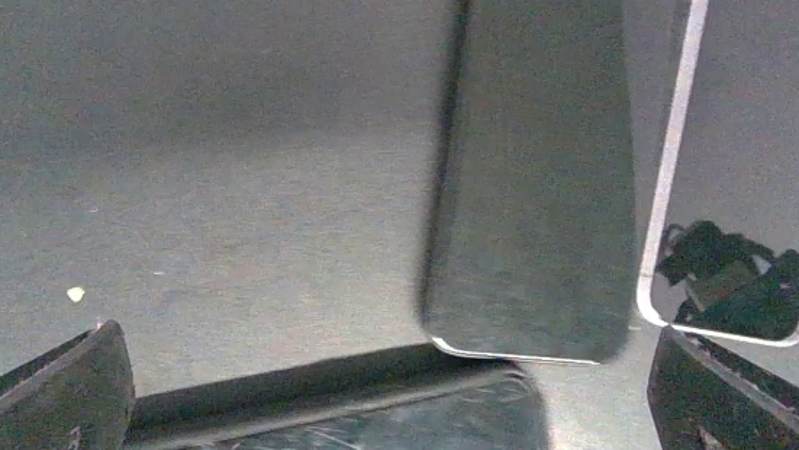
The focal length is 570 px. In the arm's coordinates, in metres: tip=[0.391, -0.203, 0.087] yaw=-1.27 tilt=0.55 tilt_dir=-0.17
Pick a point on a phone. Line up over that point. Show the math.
Phone: pixel (754, 145)
Going straight down, the gripper lands at: (324, 284)
Gap right in the picture ≈ 0.150 m
Gap up in the picture ≈ 0.045 m
Picture right, in the arm's axes = (cos(yaw), sin(yaw)) = (cos(-1.27), sin(-1.27)) = (0.296, -0.955)
Picture up, in the arm's axes = (-sin(yaw), cos(yaw)) = (0.955, 0.296)
Move = gap right × picture right + gap up × picture up = 0.150 × (0.296, -0.955) + 0.045 × (0.955, 0.296) = (0.087, -0.130) m
Target = tip + move = (0.391, -0.203) + (0.087, -0.130) = (0.478, -0.333) m
Distance to move = √(0.087² + (-0.130)²) = 0.156 m
Already lined up (within 0.02 m)? 0.156 ≥ 0.02, so no
